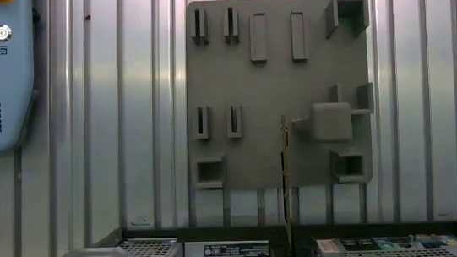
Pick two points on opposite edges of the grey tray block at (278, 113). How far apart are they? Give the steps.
True size ≈ 21.3 cm
Edge pixels: (275, 0), (280, 185)
Apparent size = √((280 − 275)² + (185 − 0)²) = 185 px
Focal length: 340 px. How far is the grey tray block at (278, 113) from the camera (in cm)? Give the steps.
Depth = focal length × true size ÷ apparent size = 340 × 21.3 ÷ 185 = 39.1 cm
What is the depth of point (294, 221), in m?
0.379
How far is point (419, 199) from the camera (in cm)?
39.0
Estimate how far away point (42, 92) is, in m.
0.381
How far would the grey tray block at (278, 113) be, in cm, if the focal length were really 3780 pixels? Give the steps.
Depth = focal length × true size ÷ apparent size = 3780 × 21.3 ÷ 185 = 435.2 cm
